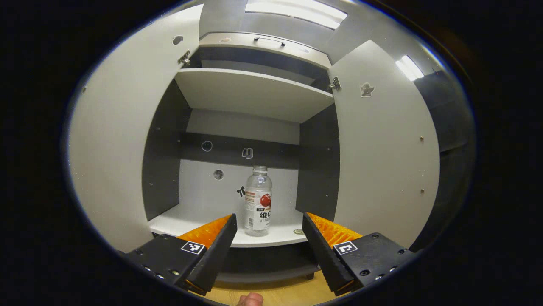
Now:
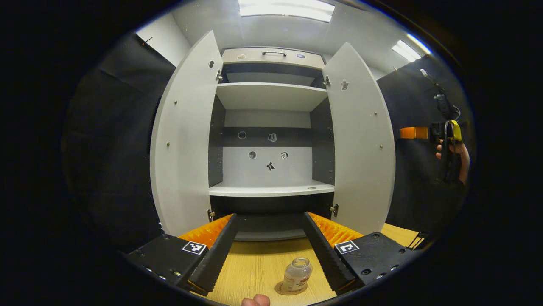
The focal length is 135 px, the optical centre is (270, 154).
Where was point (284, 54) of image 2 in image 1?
[283, 44]
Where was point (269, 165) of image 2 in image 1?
[240, 189]
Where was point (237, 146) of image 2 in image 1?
[199, 161]
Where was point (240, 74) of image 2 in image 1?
[220, 62]
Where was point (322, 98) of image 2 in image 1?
[323, 106]
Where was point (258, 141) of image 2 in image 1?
[228, 156]
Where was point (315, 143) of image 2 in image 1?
[303, 165]
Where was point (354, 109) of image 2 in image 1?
[382, 126]
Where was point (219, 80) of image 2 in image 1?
[185, 64]
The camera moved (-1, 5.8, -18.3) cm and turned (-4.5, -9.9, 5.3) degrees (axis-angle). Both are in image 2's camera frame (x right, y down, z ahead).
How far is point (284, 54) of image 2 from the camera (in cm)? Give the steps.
Same point in image 1: (283, 44)
Lens distortion: too large to triangulate
Depth ≈ 46.1 cm
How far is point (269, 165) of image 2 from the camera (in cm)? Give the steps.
Same point in image 1: (240, 189)
Lens distortion: too large to triangulate
Depth ≈ 68.1 cm
